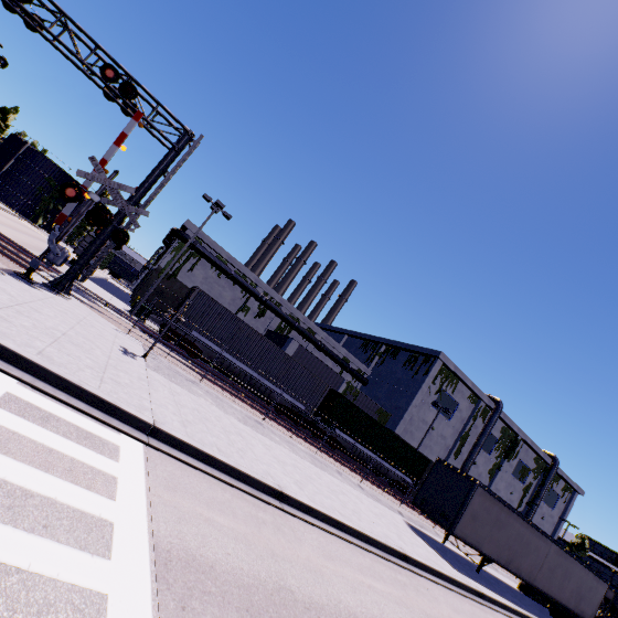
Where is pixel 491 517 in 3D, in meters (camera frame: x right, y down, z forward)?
(9.03, 10.37, 17.65)

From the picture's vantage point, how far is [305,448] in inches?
800

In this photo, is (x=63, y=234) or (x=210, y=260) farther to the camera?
(x=210, y=260)

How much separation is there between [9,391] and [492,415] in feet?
166

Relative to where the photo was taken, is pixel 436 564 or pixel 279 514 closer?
pixel 279 514

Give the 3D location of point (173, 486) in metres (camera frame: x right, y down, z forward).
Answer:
(-2.28, 2.98, 5.72)

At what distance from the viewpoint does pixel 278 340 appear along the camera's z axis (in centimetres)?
3846

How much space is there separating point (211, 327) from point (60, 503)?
19.4 meters

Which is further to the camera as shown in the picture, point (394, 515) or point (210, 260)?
point (210, 260)

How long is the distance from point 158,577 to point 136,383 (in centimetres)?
622

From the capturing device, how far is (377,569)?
872 centimetres

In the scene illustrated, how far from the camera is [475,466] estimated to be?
47.4 metres

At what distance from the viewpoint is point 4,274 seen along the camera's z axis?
35.2ft

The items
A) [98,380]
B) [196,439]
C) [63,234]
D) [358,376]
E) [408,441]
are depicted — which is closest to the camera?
[98,380]

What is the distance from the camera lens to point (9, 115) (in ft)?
218

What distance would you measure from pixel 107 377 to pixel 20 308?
305 cm

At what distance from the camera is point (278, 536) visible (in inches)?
261

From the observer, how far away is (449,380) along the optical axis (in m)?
43.9

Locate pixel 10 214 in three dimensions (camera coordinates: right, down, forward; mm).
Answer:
(-42868, -13459, 49102)

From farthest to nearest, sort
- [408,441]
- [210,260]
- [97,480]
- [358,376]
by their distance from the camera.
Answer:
1. [358,376]
2. [408,441]
3. [210,260]
4. [97,480]

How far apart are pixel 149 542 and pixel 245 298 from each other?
3841 cm

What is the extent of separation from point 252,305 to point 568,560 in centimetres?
3381

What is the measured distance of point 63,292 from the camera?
45.9 ft
